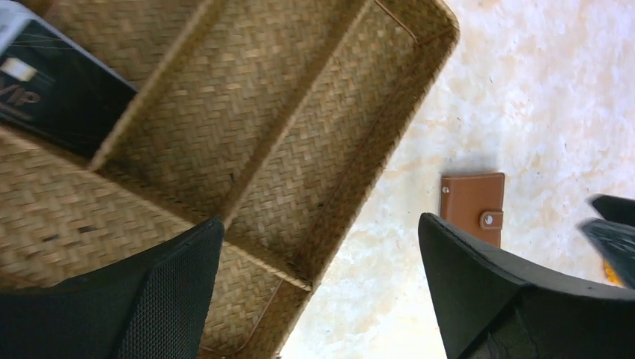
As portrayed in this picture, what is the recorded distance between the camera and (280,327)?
0.25 meters

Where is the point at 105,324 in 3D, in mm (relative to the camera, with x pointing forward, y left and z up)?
(67, 46, -30)

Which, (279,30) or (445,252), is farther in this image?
(279,30)

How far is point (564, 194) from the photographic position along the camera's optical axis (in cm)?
43.3

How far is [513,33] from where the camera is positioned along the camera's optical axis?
0.37 meters

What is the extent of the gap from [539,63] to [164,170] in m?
0.43

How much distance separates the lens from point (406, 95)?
0.949 feet

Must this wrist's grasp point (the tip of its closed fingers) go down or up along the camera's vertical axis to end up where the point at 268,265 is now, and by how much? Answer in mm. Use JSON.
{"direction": "down", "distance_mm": 42}

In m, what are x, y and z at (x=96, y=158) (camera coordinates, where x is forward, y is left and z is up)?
(0.186, 0.131, 0.012)

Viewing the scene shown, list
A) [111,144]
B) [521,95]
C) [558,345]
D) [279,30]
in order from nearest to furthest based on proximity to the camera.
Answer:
1. [558,345]
2. [111,144]
3. [279,30]
4. [521,95]

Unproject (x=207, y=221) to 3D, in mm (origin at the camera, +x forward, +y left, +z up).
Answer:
(131, 47, -17)

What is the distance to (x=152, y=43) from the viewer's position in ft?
0.78

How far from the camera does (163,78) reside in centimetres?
21.5

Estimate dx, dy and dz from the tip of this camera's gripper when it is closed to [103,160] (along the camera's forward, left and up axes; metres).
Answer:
(0.039, 0.128, 0.031)

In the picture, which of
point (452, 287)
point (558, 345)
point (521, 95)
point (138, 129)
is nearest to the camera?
point (558, 345)

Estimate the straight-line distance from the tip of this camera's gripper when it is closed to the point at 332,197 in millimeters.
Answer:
157

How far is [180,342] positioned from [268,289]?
0.20 m

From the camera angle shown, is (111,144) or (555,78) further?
(555,78)

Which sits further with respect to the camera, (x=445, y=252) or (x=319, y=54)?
(x=319, y=54)

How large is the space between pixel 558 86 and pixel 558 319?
17.88 inches

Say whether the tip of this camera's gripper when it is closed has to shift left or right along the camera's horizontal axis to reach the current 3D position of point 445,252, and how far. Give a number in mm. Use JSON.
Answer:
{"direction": "right", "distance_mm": 44}

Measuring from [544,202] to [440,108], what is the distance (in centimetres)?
20.9

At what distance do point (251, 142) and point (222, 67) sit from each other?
0.06 meters

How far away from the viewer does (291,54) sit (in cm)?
28.0

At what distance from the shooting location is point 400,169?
33.5 centimetres

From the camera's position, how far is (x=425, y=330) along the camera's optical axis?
37.1 centimetres

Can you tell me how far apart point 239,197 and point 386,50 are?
204 mm
